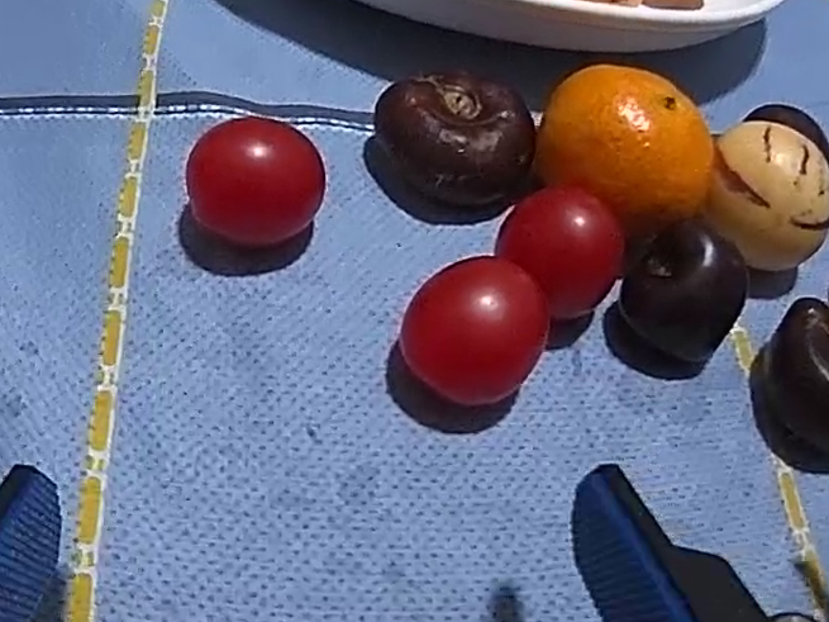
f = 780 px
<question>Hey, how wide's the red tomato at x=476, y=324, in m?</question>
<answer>0.028 metres</answer>
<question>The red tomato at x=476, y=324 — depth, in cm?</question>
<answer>About 15.1 centimetres from the camera.</answer>
